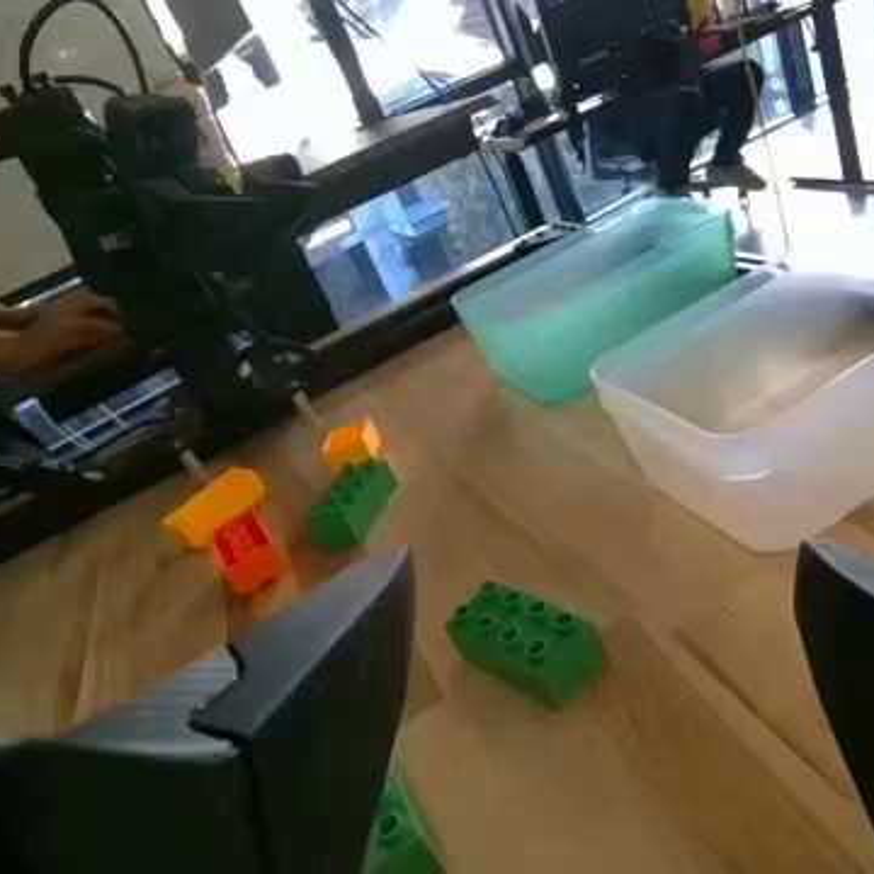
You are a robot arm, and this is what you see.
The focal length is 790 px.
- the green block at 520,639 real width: 0.034 m
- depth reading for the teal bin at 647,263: 0.528 m
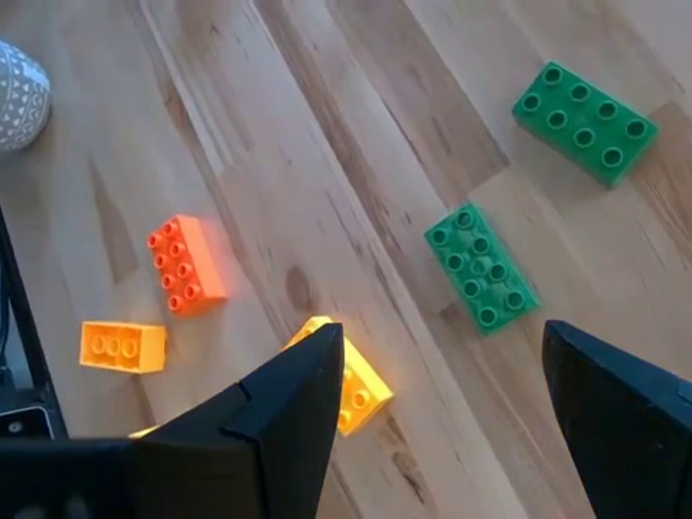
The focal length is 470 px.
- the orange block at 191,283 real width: 0.038 m
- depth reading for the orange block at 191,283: 0.316 m
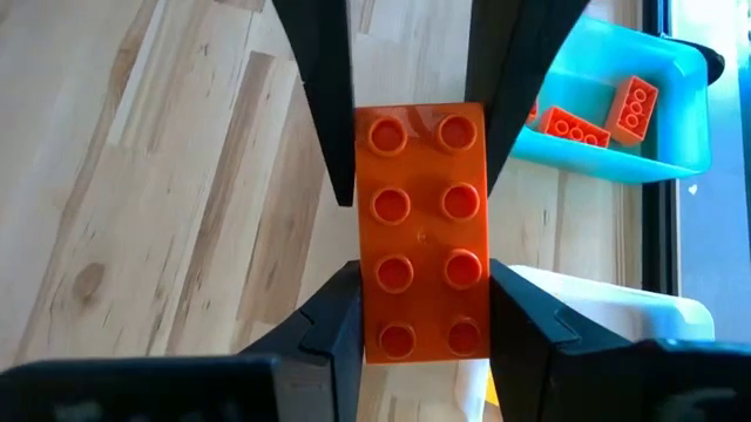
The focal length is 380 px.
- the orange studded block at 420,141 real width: 0.030 m
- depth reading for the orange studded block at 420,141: 0.092 m
